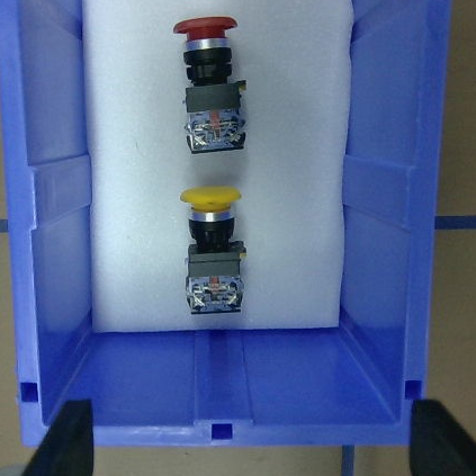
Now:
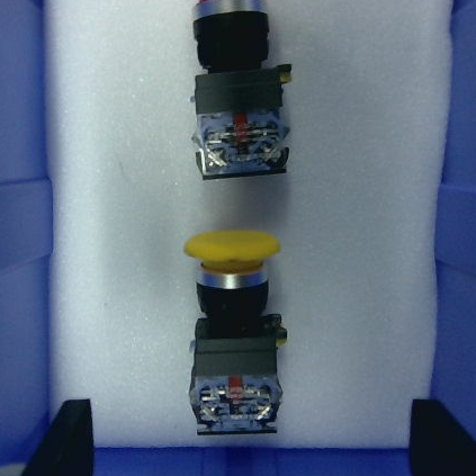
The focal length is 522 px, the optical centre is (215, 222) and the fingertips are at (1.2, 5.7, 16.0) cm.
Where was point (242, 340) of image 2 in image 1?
[218, 253]
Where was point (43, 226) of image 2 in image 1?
[86, 186]
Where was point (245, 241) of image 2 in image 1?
[219, 192]
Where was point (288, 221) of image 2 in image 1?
[247, 179]
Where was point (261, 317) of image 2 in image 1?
[230, 242]
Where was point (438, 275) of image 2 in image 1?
[345, 214]
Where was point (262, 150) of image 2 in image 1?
[228, 134]
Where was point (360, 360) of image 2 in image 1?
[295, 270]
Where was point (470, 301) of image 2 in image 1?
[365, 230]
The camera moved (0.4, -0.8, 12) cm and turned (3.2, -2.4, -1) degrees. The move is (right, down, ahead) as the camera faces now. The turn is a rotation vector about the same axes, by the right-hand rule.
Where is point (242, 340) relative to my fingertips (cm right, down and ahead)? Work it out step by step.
Match in image 1: (218, 253)
Lens distortion: small
Corrected for the turn = (218, 253) rotated by (-3.2, 2.4, 1) degrees = (239, 283)
Disparity in y = 283 − 340 = -57 px
Pixels from centre = 283 − 222 = 61 px
Depth = (focal length × move down − pixels from centre × move ahead) / disparity = (522 × (-0.8) − 61 × 12) / (-57) = (-417.6 − 732) / (-57) = -1149.6 / (-57) = 20.2 cm
Right of the camera = (x − centre x) × depth / focal length = (242 − 215) × 20.2 / 522 = 1.0 cm
Down from the camera = (y − centre y) × depth / focal length = (340 − 222) × 20.2 / 522 = 4.6 cm
From the fingertips = (right, down, depth) − fingertips = (1.0, 4.6, 20.2) − (1.2, 5.7, 16.0) = (-0.2, -1.1, 4.2) cm
Would closing now pinch that exact spot? no
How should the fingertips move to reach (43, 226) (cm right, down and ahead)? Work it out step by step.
Match in image 1: (86, 186)
Lens distortion: small
Corrected for the turn = (86, 186) rotated by (-3.2, 2.4, 1) degrees = (110, 213)
Disparity in x = 110 − 43 = 67 px
Pixels from centre = 110 − 215 = -105 px
Depth = (focal length × move right − pixels from centre × move ahead) / disparity = (522 × 0.4 − (-105) × 12) / 67 = (208.8 − (-1260)) / 67 = 1468.8 / 67 = 21.9 cm
Right of the camera = (x − centre x) × depth / focal length = (43 − 215) × 21.9 / 522 = -7.2 cm
Down from the camera = (y − centre y) × depth / focal length = (226 − 222) × 21.9 / 522 = 0.2 cm
From the fingertips = (right, down, depth) − fingertips = (-7.2, 0.2, 21.9) − (1.2, 5.7, 16.0) = (-8.4, -5.5, 5.9) cm
Would closing now pinch that exact spot? no
